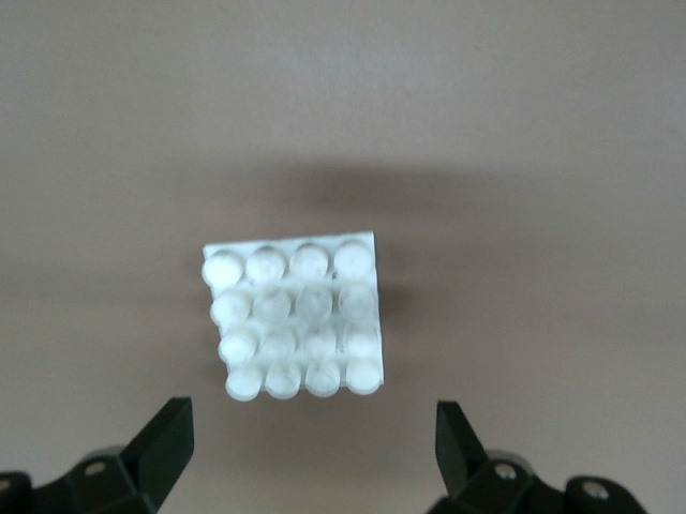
what depth is the surface at (23, 247) at
Answer in a sentence.
The surface at (23, 247) appears at a camera distance of 319 mm.
What is the distance between the camera and the surface at (164, 102)? Answer in a sentence.
The image puts the surface at (164, 102) at a depth of 284 mm.
please estimate depth for the surface at (369, 141)
Answer in a sentence.
The camera sees the surface at (369, 141) at a depth of 289 mm.
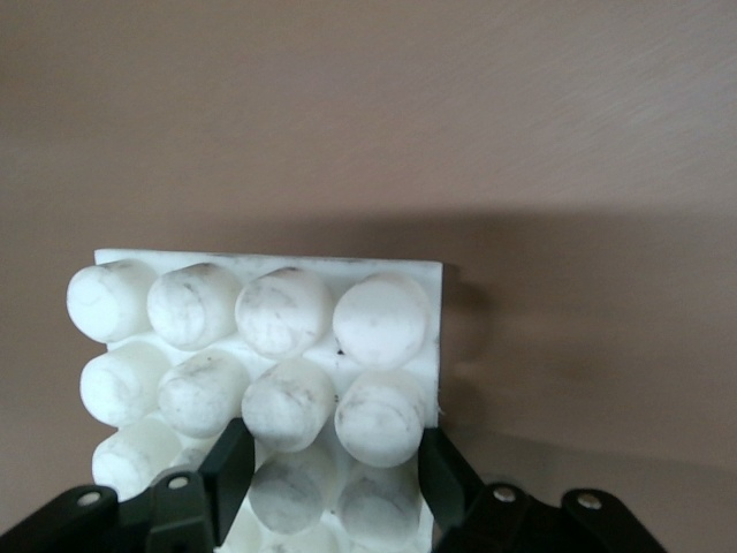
what depth is the surface at (524, 250) at
Answer in a sentence.
The surface at (524, 250) appears at a camera distance of 137 mm.
What is the distance between the camera and the surface at (705, 111)? Answer in a sentence.
The image puts the surface at (705, 111) at a depth of 114 mm.
please estimate depth for the surface at (127, 368)
Answer in a sentence.
The camera sees the surface at (127, 368) at a depth of 152 mm.
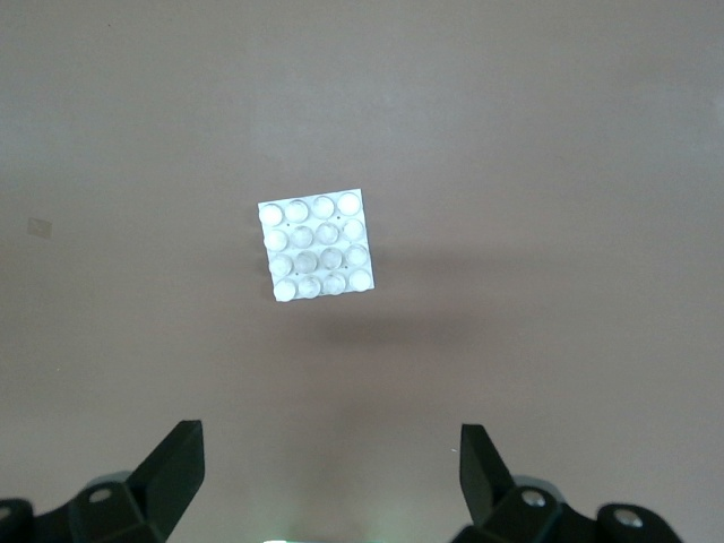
what depth is the surface at (528, 291) at
Answer in a sentence.
The surface at (528, 291) appears at a camera distance of 563 mm.
What is the distance between the camera and the surface at (602, 364)? Answer in a sentence.
The image puts the surface at (602, 364) at a depth of 583 mm.
please estimate depth for the surface at (301, 522)
Answer in a sentence.
The camera sees the surface at (301, 522) at a depth of 640 mm.
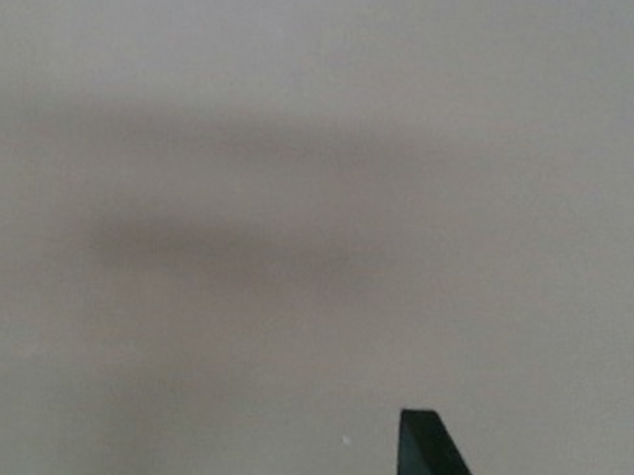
what depth is the surface at (63, 156) at
Answer in a sentence.
The surface at (63, 156) appears at a camera distance of 551 mm.
What is the distance between the camera and the surface at (274, 460)? Answer in a sentence.
The image puts the surface at (274, 460) at a depth of 663 mm.
please estimate depth for the surface at (332, 103)
Answer in a sentence.
The camera sees the surface at (332, 103) at a depth of 566 mm.
